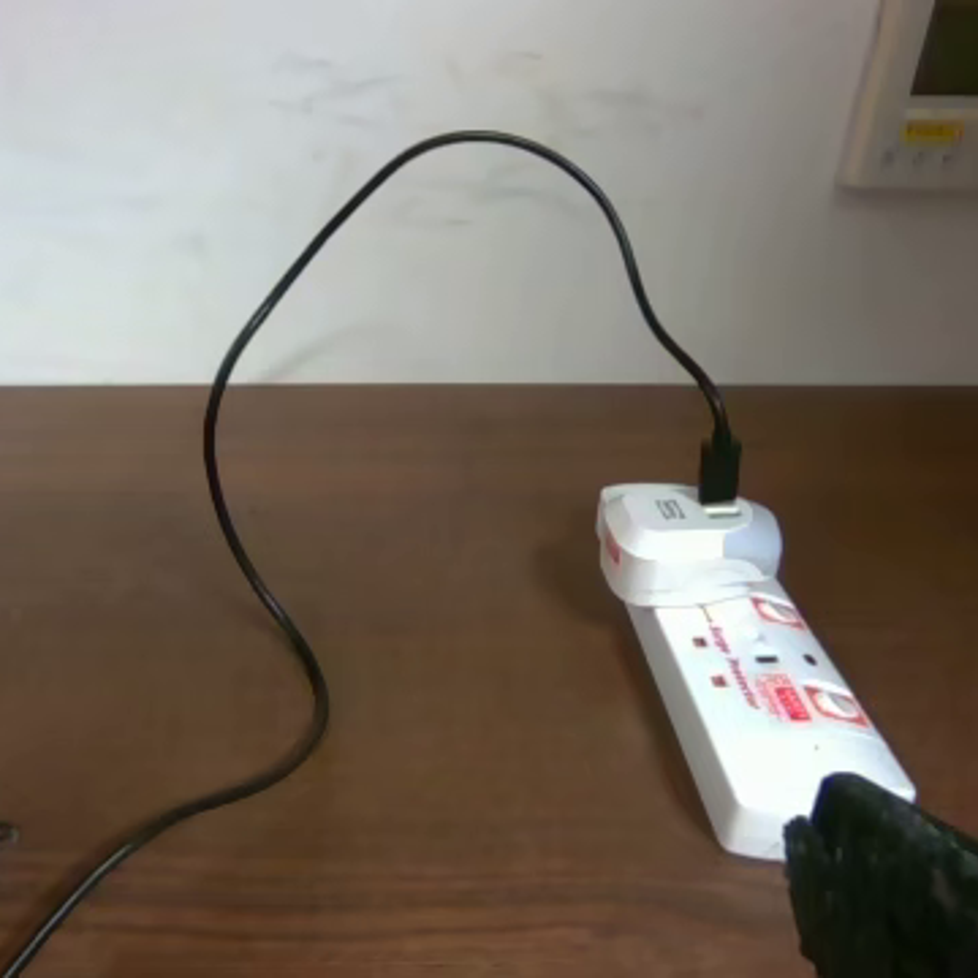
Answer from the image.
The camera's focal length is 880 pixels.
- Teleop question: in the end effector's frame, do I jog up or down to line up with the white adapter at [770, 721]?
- Down
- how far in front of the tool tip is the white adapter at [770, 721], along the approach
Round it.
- 17 cm
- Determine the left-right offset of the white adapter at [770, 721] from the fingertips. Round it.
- Right by 13 cm
